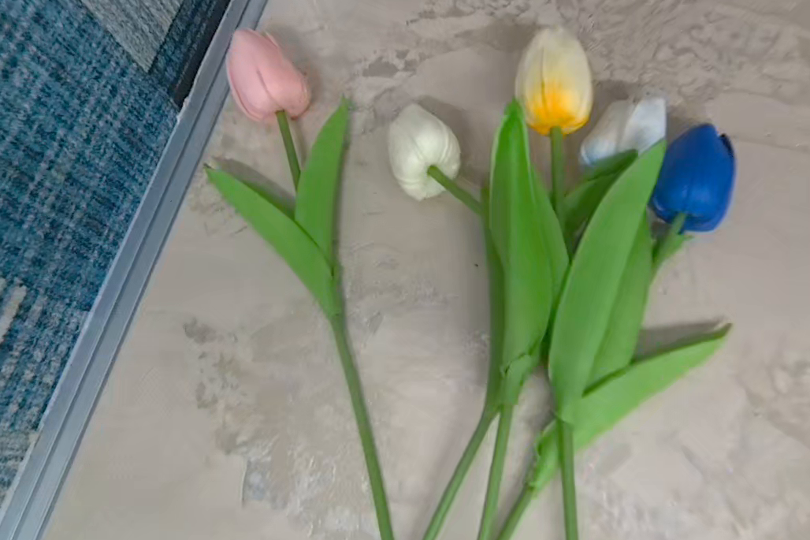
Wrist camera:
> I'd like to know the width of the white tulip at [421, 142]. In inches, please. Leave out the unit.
1.5
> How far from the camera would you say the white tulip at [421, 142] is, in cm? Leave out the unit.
25.1
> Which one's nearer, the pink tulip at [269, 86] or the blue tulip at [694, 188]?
blue tulip
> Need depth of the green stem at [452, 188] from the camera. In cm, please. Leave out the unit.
25.1
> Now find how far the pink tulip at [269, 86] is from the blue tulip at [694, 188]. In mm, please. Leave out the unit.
212
